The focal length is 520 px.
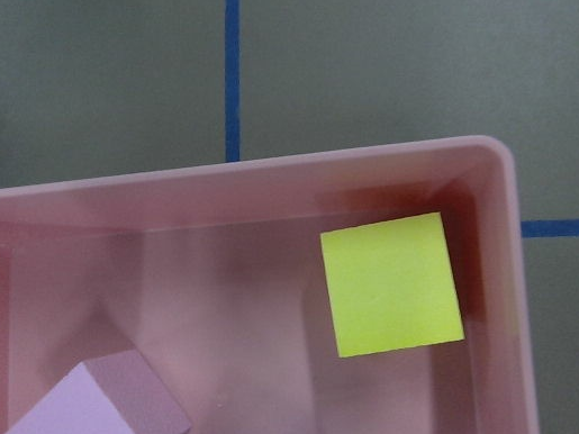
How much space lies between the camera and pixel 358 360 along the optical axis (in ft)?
1.035

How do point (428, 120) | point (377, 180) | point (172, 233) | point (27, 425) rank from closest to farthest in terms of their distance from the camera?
point (377, 180)
point (27, 425)
point (428, 120)
point (172, 233)

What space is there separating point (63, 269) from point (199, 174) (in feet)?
0.578

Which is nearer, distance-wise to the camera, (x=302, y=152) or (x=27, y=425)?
(x=27, y=425)

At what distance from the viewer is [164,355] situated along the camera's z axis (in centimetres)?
34.0

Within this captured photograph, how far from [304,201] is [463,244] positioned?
9.8cm

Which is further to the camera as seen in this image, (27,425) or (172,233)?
(172,233)

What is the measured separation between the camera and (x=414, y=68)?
33.5 cm

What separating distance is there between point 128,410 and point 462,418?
19.0cm

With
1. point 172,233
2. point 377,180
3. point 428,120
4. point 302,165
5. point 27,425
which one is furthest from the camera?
point 172,233

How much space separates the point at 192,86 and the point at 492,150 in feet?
0.724

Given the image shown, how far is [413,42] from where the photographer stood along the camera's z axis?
0.338 meters

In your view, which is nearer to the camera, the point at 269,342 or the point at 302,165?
the point at 302,165

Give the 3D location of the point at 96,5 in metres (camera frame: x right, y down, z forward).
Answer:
(-0.143, -0.157, 0.388)

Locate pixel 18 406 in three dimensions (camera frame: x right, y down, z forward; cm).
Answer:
(-18.4, 12.9, 35.6)

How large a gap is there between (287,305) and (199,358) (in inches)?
2.62

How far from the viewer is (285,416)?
31.9 cm

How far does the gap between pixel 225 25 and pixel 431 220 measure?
0.208 meters

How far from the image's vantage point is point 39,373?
1.168 ft

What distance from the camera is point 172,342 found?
13.39 inches

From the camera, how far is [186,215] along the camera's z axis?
318mm

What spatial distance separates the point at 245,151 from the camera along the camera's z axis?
0.350 m

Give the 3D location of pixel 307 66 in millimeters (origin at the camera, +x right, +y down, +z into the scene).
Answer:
(12, -101, 350)
